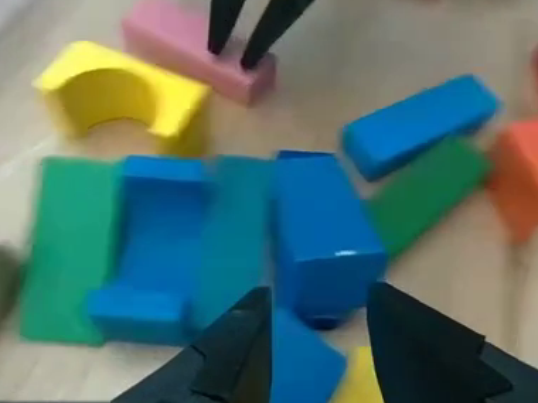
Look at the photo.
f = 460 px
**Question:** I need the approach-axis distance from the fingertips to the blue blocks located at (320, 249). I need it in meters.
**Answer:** about 0.035 m

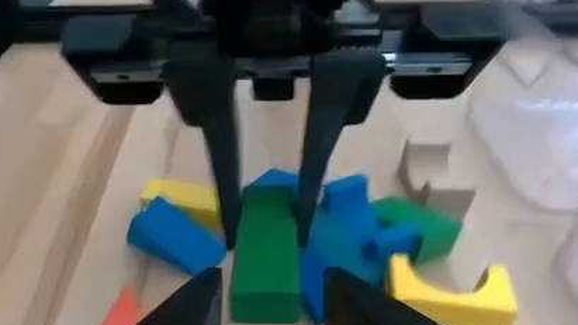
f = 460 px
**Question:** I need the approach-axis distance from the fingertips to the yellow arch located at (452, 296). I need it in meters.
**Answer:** about 0.107 m

